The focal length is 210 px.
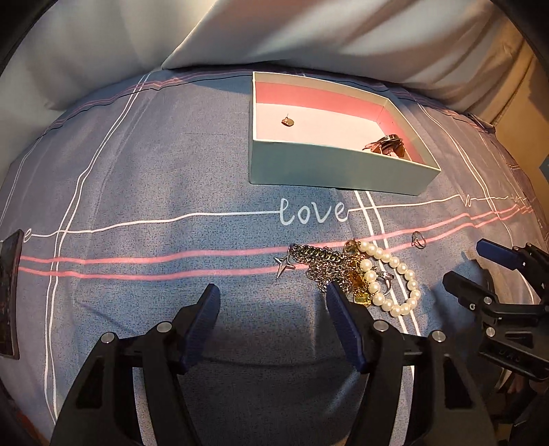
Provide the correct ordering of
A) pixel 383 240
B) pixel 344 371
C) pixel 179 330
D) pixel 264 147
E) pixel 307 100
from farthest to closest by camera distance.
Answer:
pixel 307 100, pixel 383 240, pixel 264 147, pixel 344 371, pixel 179 330

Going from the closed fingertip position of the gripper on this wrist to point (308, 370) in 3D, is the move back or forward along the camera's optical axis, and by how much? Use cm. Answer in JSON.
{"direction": "back", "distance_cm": 2.4}

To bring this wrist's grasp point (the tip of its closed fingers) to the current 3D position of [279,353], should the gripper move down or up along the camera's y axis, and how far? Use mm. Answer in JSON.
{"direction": "down", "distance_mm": 39}

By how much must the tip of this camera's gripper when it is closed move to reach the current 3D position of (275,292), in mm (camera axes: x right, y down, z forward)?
(1, 5, 2)

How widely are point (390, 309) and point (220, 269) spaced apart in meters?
0.129

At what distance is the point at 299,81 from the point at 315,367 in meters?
0.292

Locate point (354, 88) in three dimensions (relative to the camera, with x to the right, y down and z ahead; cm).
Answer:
(10.8, -19.2, 22.1)

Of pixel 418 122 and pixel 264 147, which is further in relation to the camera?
pixel 418 122

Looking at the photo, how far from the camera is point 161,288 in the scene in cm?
12.3

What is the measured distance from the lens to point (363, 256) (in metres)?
0.154

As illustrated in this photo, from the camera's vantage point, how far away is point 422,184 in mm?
186

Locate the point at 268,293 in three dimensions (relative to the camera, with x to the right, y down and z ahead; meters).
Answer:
(-0.004, 0.040, 0.131)

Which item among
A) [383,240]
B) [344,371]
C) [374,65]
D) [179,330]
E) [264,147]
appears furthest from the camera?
[374,65]

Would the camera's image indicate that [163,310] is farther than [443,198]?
No

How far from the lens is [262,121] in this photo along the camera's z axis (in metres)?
0.225

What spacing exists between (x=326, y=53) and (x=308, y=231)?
31.1cm

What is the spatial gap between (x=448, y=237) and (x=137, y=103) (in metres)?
0.472

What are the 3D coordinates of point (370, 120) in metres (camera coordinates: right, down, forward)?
(0.147, -0.170, 0.268)

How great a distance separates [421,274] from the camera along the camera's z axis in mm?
154

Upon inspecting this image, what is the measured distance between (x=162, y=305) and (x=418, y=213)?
0.251 m

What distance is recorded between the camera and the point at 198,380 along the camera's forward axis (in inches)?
3.77

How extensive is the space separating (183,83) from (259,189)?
28.1 cm

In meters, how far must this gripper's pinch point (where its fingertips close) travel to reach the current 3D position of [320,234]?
0.057

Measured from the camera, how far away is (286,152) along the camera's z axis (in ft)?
0.486

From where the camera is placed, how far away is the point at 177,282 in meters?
0.126

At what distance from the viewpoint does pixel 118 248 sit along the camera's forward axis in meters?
0.133

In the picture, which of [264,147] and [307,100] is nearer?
[264,147]
